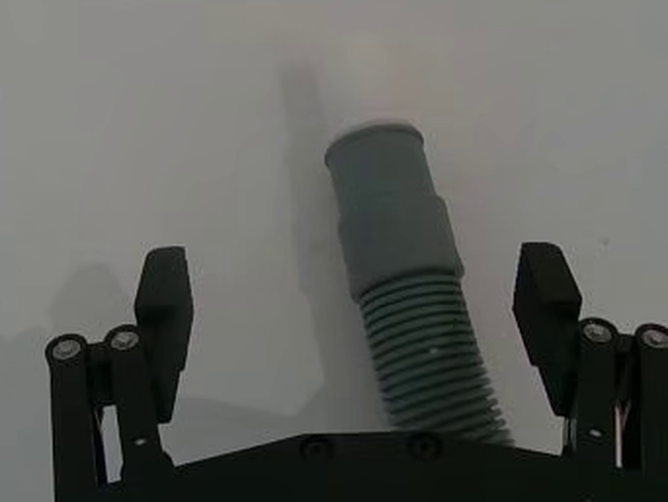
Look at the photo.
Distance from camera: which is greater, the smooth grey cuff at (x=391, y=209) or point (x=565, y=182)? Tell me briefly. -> Point (x=565, y=182) is the farther one.
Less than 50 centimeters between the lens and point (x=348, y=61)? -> yes
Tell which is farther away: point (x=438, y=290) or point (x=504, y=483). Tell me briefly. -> Point (x=438, y=290) is the more distant one.
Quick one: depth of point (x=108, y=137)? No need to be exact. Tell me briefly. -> 23 centimeters or so.
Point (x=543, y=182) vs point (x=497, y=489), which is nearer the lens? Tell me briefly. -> It's point (x=497, y=489).
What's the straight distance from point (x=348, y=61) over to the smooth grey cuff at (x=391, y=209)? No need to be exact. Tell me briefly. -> approx 7 centimeters
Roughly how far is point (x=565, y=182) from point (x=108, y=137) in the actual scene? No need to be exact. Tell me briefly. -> Estimated: 13 centimeters.
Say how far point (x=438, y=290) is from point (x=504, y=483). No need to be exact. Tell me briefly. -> ~7 centimeters
